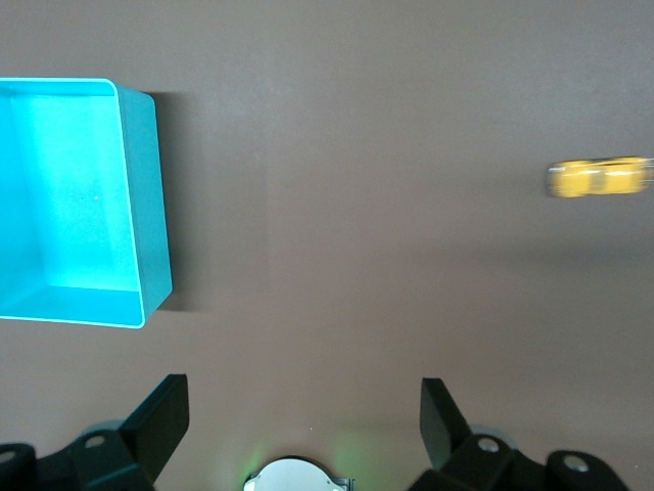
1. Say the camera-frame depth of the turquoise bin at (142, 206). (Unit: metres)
about 0.525 metres
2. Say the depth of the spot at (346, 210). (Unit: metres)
about 0.571 metres
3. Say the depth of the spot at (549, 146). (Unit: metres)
about 0.521 metres
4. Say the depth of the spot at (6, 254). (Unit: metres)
about 0.583 metres
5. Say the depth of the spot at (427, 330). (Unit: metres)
about 0.612 metres
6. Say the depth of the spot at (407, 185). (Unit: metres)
about 0.553 metres
